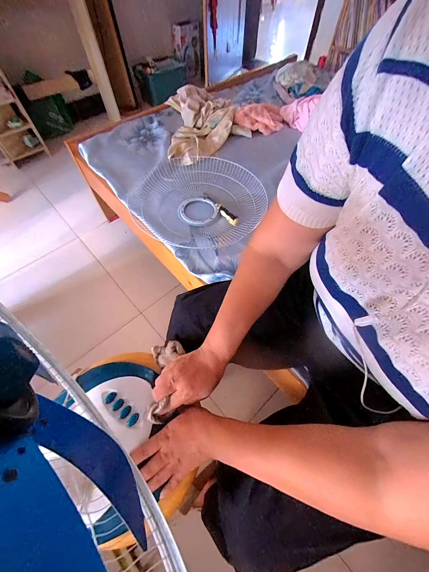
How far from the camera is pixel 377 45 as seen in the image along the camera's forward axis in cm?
17.2

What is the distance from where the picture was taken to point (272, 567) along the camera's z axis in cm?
32.1

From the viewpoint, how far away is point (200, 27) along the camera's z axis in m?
1.901

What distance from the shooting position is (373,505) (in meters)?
0.196

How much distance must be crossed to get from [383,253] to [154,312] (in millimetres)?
919

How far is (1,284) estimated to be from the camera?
1010 millimetres

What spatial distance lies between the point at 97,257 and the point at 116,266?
0.104 meters

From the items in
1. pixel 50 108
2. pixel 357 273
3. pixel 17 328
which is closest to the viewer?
pixel 357 273

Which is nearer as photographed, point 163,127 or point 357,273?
point 357,273

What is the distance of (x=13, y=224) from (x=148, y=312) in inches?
37.29

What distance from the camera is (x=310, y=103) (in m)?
1.005

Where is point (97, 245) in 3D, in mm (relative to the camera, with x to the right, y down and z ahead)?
(-604, -209, 1189)

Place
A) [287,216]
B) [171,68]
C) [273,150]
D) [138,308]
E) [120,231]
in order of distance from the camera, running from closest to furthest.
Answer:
[287,216] → [273,150] → [138,308] → [120,231] → [171,68]

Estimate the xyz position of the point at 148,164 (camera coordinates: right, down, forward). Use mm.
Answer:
(-275, -504, 954)

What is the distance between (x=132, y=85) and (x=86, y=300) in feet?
5.512

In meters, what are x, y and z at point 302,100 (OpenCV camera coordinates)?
(0.389, -0.822, 1.015)

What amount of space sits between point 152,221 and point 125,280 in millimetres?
560

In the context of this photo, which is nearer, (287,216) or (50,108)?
(287,216)

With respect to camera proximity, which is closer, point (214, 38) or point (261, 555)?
point (261, 555)

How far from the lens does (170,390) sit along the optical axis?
1.204 ft

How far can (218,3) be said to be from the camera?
1.682 m

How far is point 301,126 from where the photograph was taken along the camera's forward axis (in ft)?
3.291

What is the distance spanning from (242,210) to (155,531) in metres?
0.738
